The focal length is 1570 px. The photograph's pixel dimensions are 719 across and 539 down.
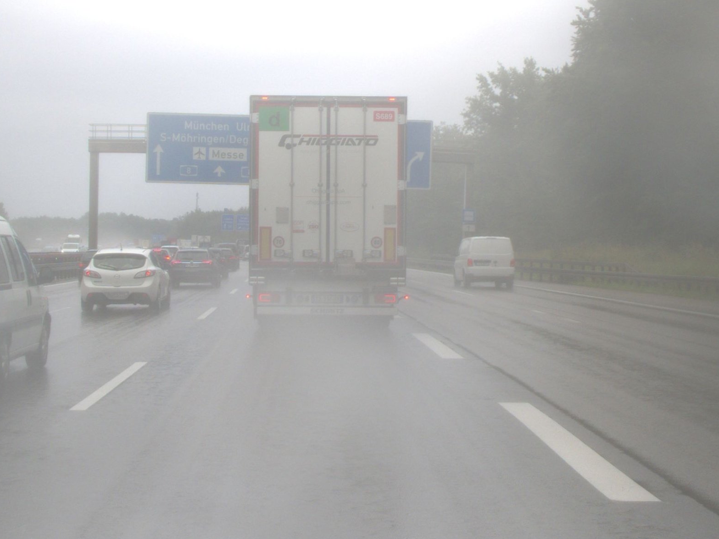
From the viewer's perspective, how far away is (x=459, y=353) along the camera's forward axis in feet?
72.6

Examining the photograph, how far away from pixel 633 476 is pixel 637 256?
69.6 meters

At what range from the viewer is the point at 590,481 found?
404 inches

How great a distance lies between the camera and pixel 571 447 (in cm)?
1192

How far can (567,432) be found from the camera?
12902 mm

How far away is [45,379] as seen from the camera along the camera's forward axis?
15.5 m

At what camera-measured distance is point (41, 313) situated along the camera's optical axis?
1780 cm

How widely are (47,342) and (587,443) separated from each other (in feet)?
19.6

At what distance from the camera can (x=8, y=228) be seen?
657 inches

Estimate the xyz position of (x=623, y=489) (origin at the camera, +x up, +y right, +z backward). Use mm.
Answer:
(-1384, 1676, -10007)

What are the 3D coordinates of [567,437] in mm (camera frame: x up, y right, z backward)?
(-1338, 1664, -12621)

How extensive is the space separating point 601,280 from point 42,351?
5719 centimetres

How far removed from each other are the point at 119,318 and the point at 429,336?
432 inches

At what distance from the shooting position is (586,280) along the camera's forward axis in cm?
7640

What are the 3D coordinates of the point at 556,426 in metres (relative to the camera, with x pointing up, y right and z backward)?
(-1.32, 1.67, -13.37)

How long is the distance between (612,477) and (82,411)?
18.4ft

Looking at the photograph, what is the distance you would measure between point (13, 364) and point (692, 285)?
47258 millimetres

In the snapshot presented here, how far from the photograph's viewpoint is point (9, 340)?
15.6 metres
